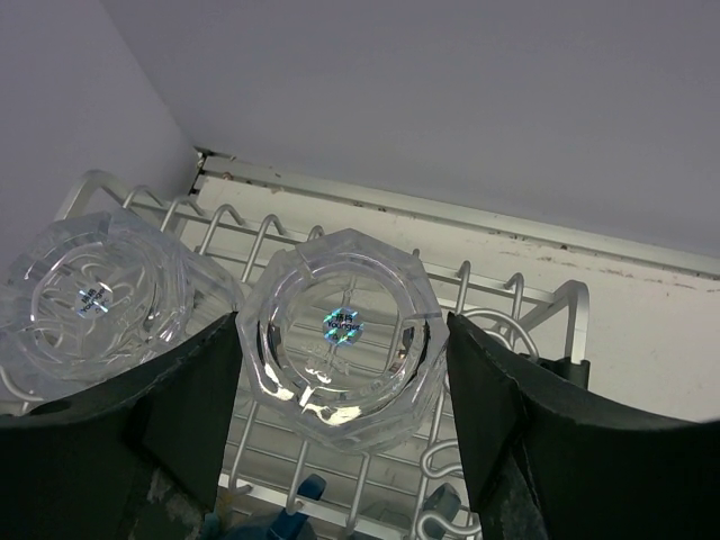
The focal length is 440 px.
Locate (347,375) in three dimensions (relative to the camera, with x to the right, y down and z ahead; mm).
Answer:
(-6, 32, 138)

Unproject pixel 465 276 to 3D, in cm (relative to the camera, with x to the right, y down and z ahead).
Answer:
(5.7, 0.2, 25.5)

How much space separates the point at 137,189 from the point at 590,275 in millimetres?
445

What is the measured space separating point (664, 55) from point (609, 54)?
1.34 inches

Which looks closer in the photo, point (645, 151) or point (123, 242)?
point (123, 242)

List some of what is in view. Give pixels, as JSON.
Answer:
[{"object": "dish rack", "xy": [495, 298]}]

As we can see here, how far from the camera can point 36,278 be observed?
5.80 inches

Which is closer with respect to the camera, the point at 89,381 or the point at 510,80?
the point at 89,381

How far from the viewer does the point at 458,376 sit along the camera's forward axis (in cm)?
13.3

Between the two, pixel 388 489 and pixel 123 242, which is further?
pixel 388 489

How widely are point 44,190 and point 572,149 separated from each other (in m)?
0.465

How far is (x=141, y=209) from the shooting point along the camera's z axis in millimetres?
302

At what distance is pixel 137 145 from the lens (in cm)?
47.4

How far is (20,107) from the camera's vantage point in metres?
0.334

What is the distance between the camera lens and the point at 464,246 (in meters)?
0.499

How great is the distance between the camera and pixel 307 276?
0.468 ft

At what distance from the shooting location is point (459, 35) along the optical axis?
32.3cm

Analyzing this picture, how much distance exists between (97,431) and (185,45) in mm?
434
